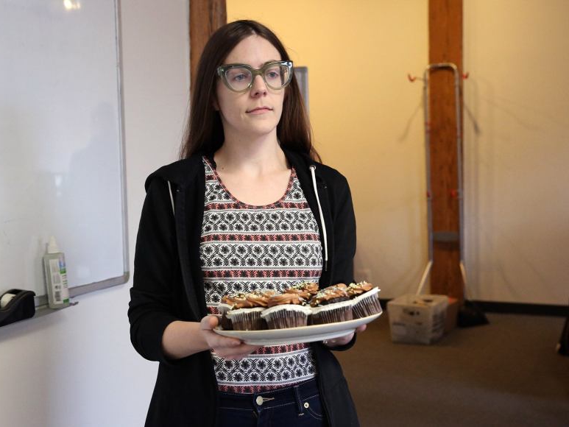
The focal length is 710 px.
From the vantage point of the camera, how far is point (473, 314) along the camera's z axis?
6.11 metres

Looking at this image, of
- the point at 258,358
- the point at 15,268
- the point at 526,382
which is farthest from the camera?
the point at 526,382

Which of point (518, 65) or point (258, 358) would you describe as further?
point (518, 65)

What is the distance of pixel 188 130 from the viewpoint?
162cm

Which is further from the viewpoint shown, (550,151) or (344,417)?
(550,151)

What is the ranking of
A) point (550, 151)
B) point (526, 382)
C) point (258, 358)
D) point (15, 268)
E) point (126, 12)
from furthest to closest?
point (550, 151) > point (526, 382) > point (126, 12) > point (15, 268) > point (258, 358)

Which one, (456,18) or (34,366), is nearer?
(34,366)

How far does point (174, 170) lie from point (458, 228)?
541 centimetres

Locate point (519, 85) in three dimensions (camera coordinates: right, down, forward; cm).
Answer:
(209, -114, 635)

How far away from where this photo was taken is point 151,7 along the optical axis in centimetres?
268

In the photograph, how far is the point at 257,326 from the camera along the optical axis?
1.20 meters

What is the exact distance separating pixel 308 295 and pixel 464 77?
563 centimetres

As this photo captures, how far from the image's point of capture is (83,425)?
2.24m

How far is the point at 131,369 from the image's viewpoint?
2531mm

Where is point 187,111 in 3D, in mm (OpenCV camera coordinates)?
(-387, -406, 2847)

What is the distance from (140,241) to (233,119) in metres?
0.31

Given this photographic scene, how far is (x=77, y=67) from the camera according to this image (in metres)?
2.18

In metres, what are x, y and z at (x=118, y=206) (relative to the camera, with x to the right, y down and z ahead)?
(-0.56, -0.02, 2.42)

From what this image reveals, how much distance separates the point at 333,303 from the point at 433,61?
5.68 meters

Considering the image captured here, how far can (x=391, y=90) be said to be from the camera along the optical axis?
22.4 ft

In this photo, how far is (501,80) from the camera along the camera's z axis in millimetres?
6425

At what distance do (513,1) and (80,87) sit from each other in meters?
5.12

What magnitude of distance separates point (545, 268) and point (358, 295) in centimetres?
552
